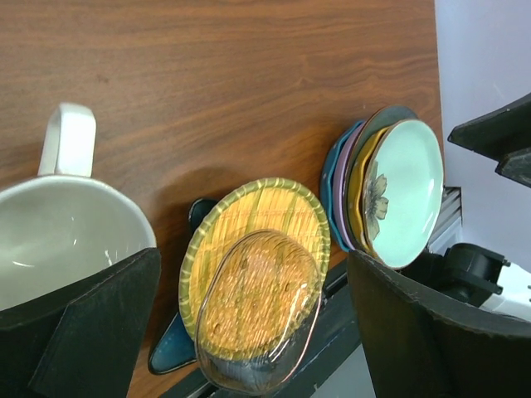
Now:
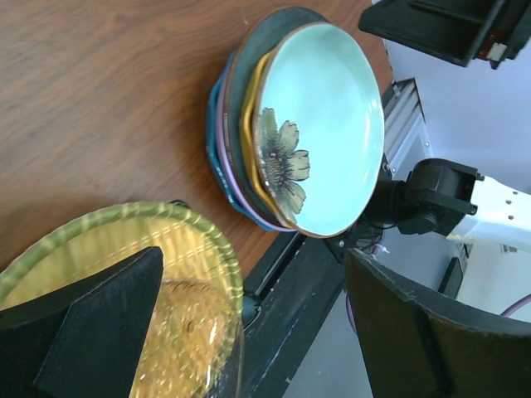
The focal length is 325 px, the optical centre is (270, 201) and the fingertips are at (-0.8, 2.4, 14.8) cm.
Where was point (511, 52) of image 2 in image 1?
out of view
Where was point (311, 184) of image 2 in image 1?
[384, 225]
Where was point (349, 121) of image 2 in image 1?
[419, 192]
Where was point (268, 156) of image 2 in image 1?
[368, 191]
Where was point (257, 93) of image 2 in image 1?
[375, 148]
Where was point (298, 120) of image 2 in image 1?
[388, 177]
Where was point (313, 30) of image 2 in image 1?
[415, 123]
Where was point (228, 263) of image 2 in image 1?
[324, 252]
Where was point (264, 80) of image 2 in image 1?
[381, 142]
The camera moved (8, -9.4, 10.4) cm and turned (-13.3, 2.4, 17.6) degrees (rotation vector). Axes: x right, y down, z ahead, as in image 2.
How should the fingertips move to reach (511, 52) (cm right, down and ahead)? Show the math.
Same point in image 1: out of view, so can't triangulate
Depth by eye ≈ 19.4 cm
Right of the camera ≈ 14.6 cm
Down from the camera ≈ -9.0 cm
Offset = (right, down, depth) - fingertips = (14.6, -9.0, 19.4) - (-0.8, 2.4, 14.8) = (15.4, -11.4, 4.6) cm
Would the fingertips close on that exact spot? no
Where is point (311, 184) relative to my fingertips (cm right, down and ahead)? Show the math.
Same point in image 1: (384, 225)
Lens distortion: small
With the camera's turn undone = (384, 225) rotated by (13.3, -2.4, -17.6) degrees = (362, 116)
Shift in y = 116 - 184 = -68 px
Pixels from centre = 116 - 201 = -85 px
Depth = (focal length * move down - pixels from centre * move ahead) / shift = (325 * (-9.4) - (-85) * 10.4) / (-68) = (-3055 - (-884)) / (-68) = -2171 / (-68) = 31.9 cm
Right of the camera = (x - centre x) * depth / focal length = (311 - 270) * 31.9 / 325 = 4.0 cm
Down from the camera = (y - centre y) * depth / focal length = (184 - 201) * 31.9 / 325 = -1.7 cm
Offset = (right, down, depth) - fingertips = (4.0, -1.7, 31.9) - (-0.8, 2.4, 14.8) = (4.8, -4.1, 17.1) cm
Would the fingertips close on that exact spot? no
